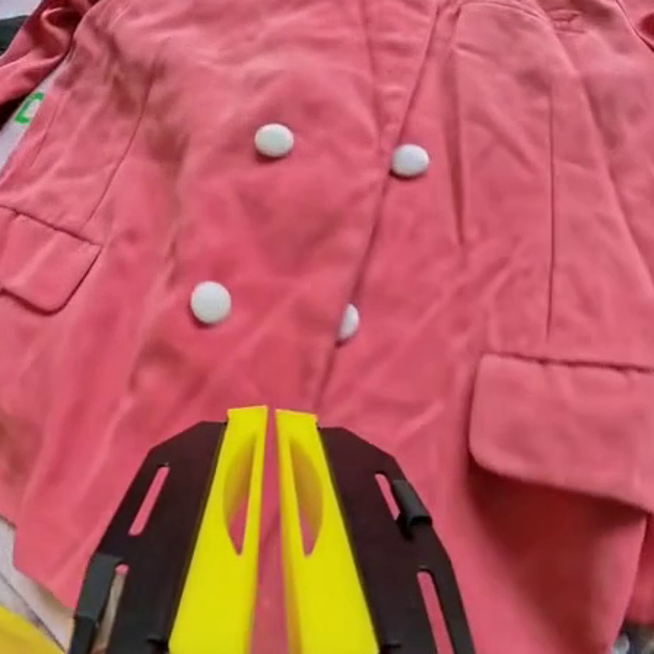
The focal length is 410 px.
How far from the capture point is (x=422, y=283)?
0.215 m

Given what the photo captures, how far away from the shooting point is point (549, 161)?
20.7cm

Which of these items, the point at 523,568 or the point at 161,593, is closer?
the point at 161,593

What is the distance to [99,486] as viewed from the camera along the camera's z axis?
20.9cm

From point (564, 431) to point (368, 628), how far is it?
14.6cm

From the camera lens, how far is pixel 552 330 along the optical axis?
7.17 inches

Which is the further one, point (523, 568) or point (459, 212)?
point (459, 212)

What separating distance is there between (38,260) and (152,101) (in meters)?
0.148

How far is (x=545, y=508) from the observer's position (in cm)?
16.2

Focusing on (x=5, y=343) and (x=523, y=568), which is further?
(x=5, y=343)

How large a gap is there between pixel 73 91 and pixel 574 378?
1.284 feet

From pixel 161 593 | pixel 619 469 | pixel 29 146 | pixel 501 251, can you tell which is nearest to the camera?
pixel 161 593

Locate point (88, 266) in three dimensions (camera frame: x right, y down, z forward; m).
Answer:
(-0.160, -0.047, 0.251)

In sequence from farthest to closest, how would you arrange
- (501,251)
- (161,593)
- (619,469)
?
1. (501,251)
2. (619,469)
3. (161,593)

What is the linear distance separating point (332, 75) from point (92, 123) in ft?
0.614

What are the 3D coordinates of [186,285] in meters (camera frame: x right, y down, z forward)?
(-0.083, -0.027, 0.236)

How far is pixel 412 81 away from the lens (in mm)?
246

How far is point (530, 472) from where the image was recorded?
0.532 ft

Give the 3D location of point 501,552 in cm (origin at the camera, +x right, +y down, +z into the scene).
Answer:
(8.6, 10.1, 16.6)

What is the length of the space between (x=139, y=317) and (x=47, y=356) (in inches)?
3.09

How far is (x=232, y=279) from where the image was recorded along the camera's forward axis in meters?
0.233

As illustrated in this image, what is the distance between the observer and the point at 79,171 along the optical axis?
272 millimetres

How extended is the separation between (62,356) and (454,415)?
0.242 metres
